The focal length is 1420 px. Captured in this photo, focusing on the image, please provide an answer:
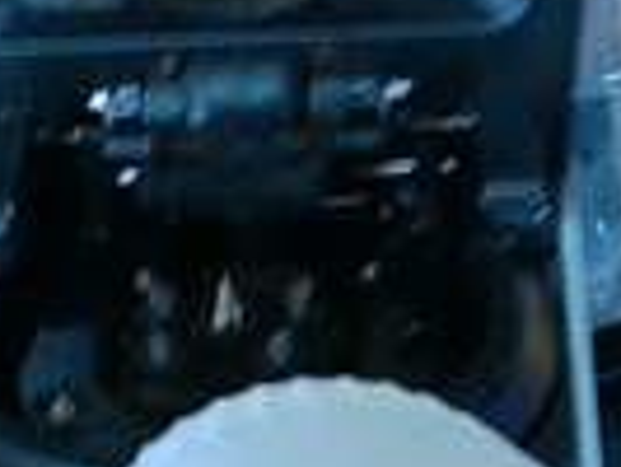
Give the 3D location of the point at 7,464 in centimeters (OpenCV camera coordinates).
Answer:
(-4.2, 3.2, 19.4)

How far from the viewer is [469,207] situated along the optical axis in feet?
0.847

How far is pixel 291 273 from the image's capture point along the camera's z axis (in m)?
0.240

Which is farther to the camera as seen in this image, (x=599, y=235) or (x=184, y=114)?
(x=599, y=235)

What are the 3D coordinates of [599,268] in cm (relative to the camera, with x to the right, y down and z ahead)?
(6.4, 0.8, 32.1)

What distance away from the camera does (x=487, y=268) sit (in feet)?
0.774

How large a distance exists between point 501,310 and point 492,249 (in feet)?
0.063

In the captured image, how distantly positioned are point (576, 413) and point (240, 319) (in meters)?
0.057

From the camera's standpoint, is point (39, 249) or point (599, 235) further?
point (599, 235)

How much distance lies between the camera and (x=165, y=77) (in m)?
0.259

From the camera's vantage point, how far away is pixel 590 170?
0.342m

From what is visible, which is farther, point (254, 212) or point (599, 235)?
point (599, 235)

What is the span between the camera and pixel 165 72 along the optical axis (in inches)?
10.16

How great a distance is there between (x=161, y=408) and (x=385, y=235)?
0.065 meters

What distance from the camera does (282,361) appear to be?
21.8 cm

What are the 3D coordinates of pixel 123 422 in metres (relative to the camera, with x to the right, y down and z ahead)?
(-0.027, 0.028, 0.208)

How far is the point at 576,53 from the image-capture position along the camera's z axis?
25.1 centimetres

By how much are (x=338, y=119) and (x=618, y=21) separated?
0.517ft

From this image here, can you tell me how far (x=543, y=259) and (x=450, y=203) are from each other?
0.024 meters

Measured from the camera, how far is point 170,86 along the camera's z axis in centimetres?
26.0
